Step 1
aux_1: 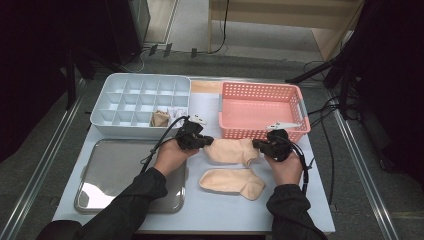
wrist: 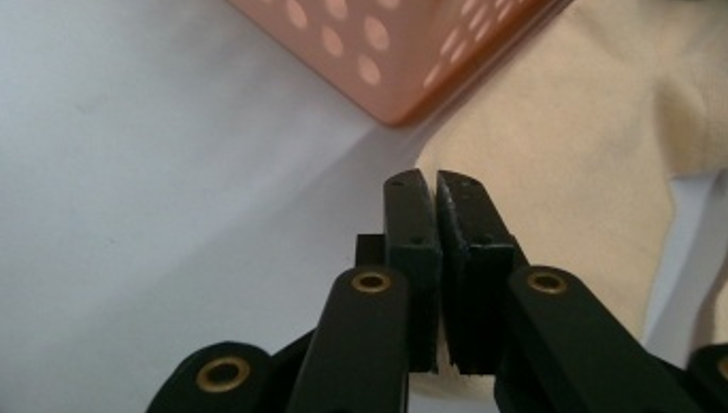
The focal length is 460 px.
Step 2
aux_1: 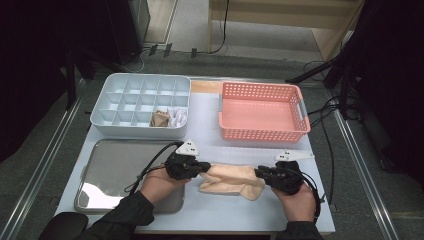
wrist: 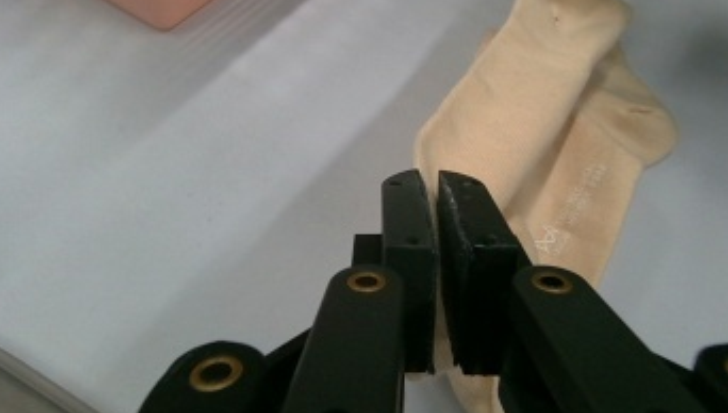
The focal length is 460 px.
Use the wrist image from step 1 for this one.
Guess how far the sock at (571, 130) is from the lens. 6 in
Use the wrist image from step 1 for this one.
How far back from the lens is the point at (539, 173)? 5 in
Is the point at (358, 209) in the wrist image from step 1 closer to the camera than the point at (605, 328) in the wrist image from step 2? No
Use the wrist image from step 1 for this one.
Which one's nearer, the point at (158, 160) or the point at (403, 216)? The point at (403, 216)
